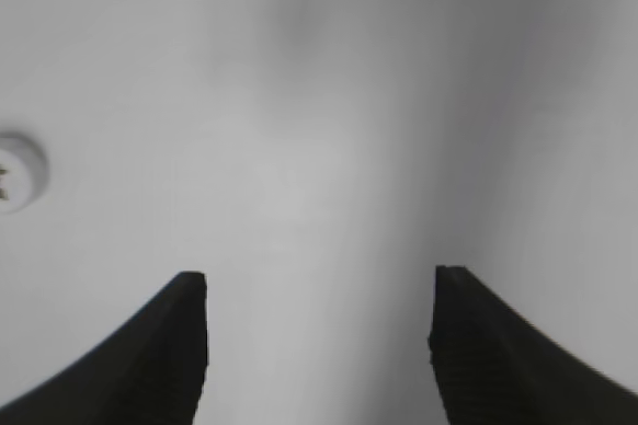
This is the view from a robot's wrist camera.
Work out how far left or right the cap at (12,175) is from the claw.
Answer: left 4.9 inches
Please estimate how far the cap at (12,175) lies ahead of the gripper tips along its pointing axis.
Answer: 4.3 inches
